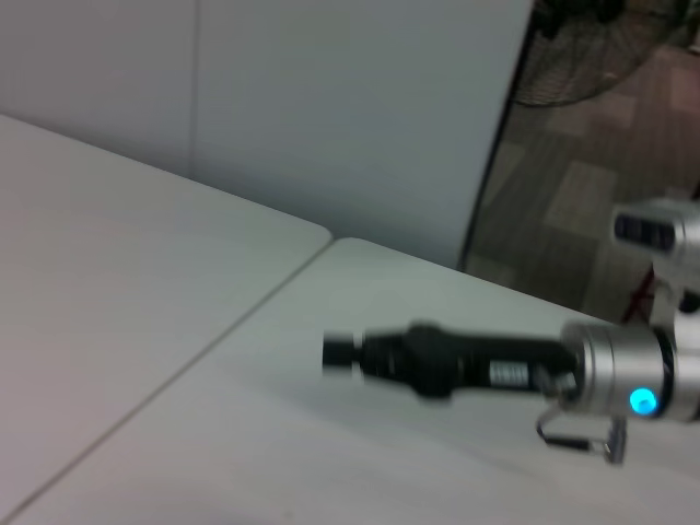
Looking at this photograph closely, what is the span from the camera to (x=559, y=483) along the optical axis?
1.669 feet

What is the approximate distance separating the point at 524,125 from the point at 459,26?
2514 millimetres

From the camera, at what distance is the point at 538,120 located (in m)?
3.179

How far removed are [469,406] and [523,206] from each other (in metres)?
1.925

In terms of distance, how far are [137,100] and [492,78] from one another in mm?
465

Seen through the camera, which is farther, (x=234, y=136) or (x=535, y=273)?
(x=535, y=273)

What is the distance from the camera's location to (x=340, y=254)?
0.763m

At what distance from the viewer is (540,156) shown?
110.01 inches

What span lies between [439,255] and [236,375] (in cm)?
36.4

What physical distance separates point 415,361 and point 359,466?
12.8 centimetres

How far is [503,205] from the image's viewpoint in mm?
2376

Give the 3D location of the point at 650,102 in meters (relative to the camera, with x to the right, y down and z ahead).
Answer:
(1.672, -0.890, 3.660)

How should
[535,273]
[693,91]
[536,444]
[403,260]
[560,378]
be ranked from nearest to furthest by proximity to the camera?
[560,378], [536,444], [403,260], [535,273], [693,91]

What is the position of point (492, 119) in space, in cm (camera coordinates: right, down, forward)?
(16.8, -16.4, 75.1)

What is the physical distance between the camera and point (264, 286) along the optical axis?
0.684 metres

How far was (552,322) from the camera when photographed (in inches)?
27.49

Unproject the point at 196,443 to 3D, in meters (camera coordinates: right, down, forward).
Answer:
(-0.108, 0.131, 0.493)

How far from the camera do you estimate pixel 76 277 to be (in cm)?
65.3

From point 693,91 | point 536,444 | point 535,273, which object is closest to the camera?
point 536,444

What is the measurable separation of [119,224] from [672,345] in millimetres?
576

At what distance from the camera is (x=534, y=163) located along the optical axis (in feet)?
8.954

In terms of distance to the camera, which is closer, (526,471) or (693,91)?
(526,471)

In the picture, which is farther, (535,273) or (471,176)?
(535,273)
